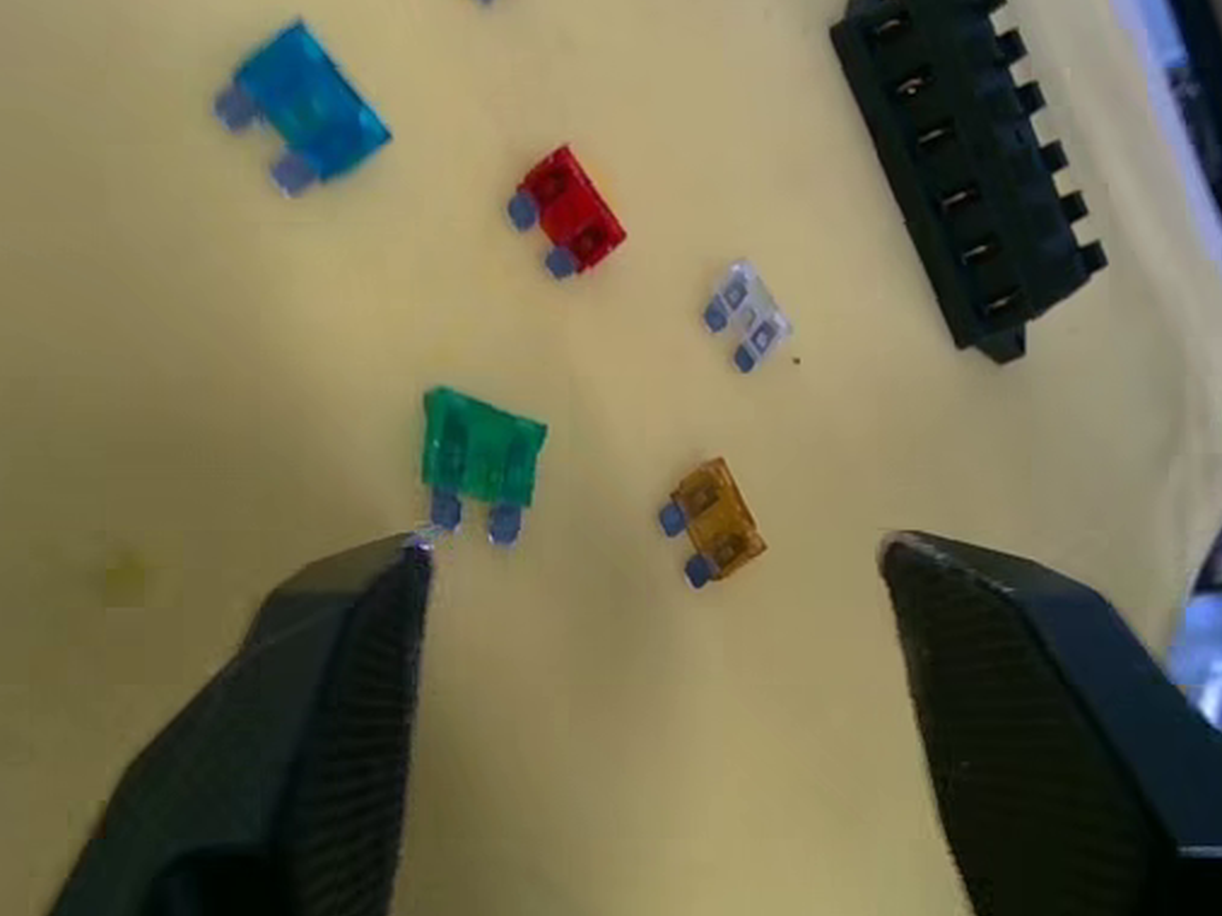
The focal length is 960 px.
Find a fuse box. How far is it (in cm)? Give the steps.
Pixel: (967, 160)
Opposite edges: (893, 191), (1034, 135)
Size in the image = sqrt((1034 - 893)^2 + (191 - 135)^2) = 152 px
Physical size: about 3.9 cm
Depth = focal length * physical size / size in the image = 960 * 3.9 / 152 = 24.6 cm
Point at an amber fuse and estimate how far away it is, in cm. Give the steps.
Pixel: (719, 514)
Opposite edges: (685, 477), (732, 572)
Size in the image = sqrt((732 - 685)^2 + (572 - 477)^2) = 106 px
Physical size: about 1.8 cm
Depth = focal length * physical size / size in the image = 960 * 1.8 / 106 = 16.3 cm
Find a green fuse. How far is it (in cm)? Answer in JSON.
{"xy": [480, 444], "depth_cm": 12.8}
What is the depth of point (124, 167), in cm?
11.4
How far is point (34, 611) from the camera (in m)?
0.094
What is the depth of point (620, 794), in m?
0.137
